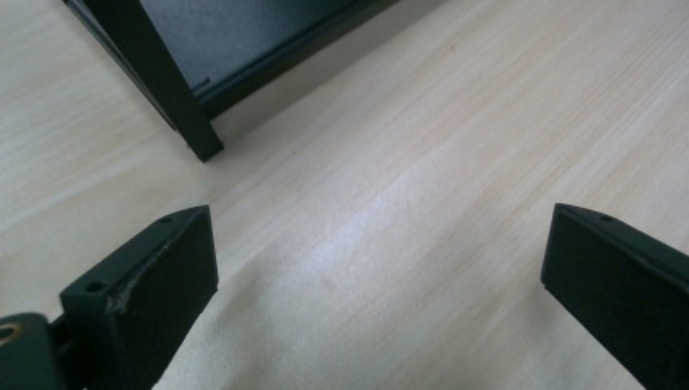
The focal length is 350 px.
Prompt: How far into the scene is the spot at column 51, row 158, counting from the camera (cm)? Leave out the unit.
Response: 15.6

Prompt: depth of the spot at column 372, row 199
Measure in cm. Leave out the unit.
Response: 14.7

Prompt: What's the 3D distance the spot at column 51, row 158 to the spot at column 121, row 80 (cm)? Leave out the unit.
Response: 5.0

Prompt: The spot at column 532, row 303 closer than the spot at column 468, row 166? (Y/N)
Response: Y

